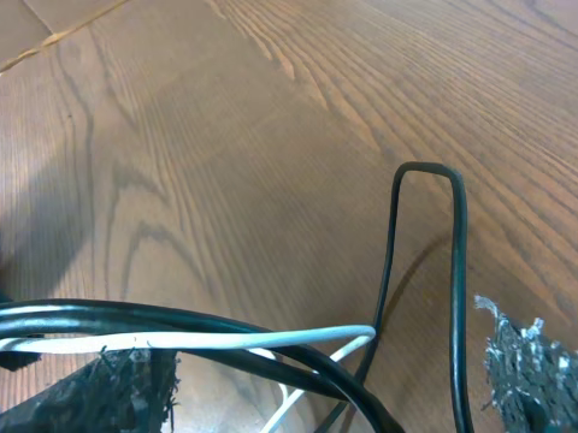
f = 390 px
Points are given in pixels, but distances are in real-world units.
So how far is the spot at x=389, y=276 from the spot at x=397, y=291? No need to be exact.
13 mm
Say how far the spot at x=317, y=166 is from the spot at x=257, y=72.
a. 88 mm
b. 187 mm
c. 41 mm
b
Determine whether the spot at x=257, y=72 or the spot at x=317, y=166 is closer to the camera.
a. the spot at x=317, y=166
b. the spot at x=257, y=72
a
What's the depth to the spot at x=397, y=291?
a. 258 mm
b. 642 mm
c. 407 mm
a
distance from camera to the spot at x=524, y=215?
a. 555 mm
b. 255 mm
b
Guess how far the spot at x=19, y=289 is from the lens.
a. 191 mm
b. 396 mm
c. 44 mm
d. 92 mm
b
